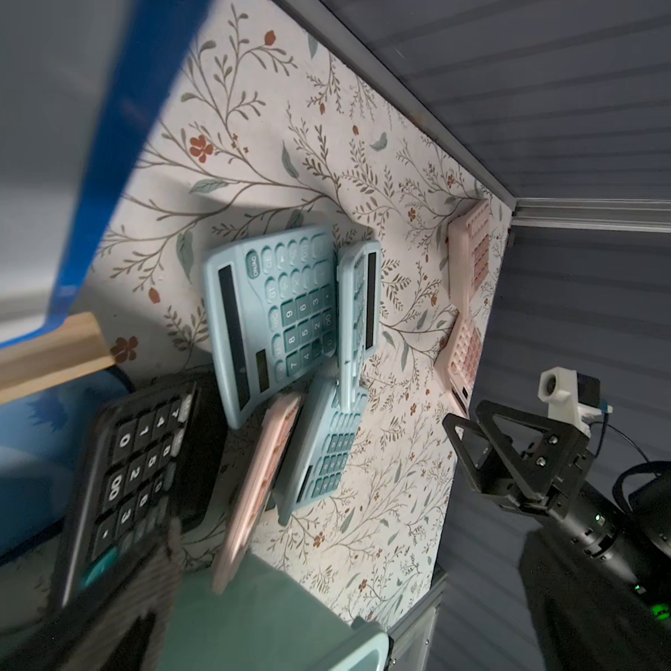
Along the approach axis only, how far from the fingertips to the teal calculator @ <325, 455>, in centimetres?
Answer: approximately 21.6 cm
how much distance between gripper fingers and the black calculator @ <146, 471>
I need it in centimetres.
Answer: approximately 15.7 cm
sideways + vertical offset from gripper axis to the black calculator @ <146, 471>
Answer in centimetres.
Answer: 10.9 cm to the left and 6.8 cm down
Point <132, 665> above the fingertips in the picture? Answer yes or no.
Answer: no
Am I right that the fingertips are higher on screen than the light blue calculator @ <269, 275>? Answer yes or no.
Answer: no
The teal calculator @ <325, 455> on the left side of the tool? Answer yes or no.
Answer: yes
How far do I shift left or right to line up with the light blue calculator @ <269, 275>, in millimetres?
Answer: 56 mm to the left
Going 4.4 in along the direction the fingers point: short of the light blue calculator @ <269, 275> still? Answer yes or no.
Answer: yes
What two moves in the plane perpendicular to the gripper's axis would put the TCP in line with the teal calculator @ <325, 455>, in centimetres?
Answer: 1.9 cm to the left and 17.6 cm down
